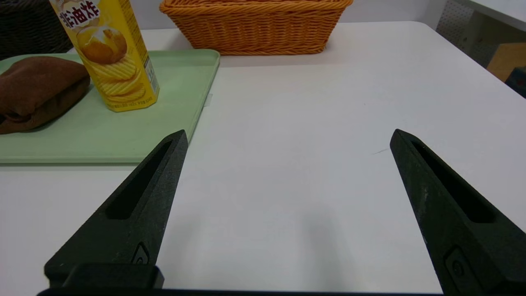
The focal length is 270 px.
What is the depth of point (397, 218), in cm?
21.0
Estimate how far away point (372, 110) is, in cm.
32.2
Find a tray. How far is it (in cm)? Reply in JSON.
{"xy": [102, 135], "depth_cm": 30.7}
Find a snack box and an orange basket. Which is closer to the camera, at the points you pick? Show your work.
Snack box: at (109, 54), depth ~ 29.0 cm
Orange basket: at (254, 24), depth ~ 40.6 cm
Comparison: 29.0 < 40.6
Closer to the camera: snack box
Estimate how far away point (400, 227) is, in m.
0.204
